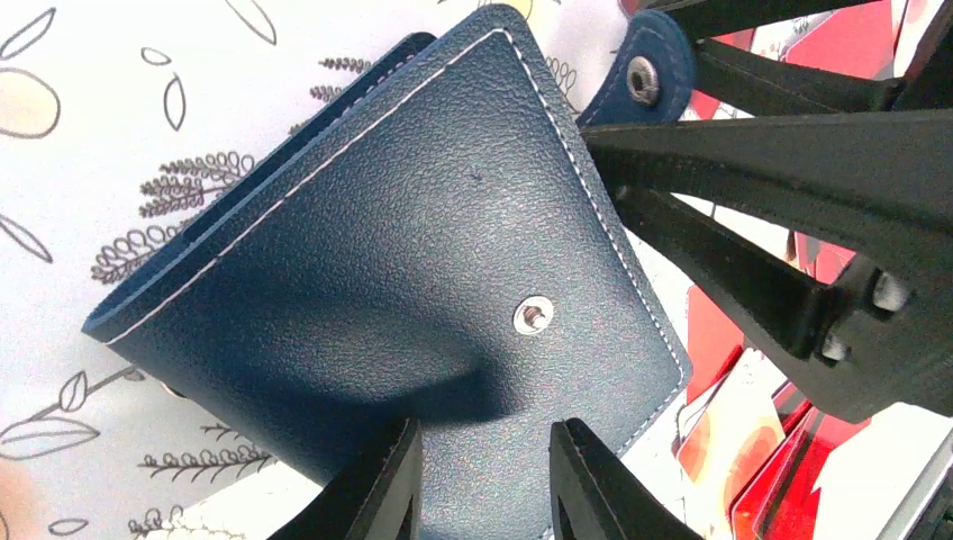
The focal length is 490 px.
**After exchanging the two side halves of this picture, would the left half contain the leather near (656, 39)?
1) yes 2) no**
1)

**In a right-to-left scan of the image, is the leather met after or before the midpoint?
1) before 2) after**
1)

**Treated as a south-up map, would the metal snap stud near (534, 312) lie to the south of the leather?
1) no 2) yes**
1)

